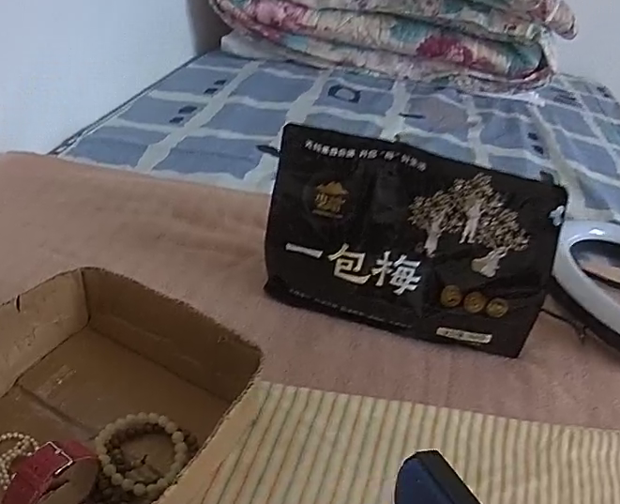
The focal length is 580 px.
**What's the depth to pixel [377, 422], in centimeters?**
39.6 cm

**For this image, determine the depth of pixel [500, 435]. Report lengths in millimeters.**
396 mm

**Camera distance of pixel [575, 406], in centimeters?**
43.2 cm

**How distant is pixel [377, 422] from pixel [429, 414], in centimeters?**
4.0 cm

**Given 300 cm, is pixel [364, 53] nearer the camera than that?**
Yep

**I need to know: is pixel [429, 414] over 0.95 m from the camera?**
Nope

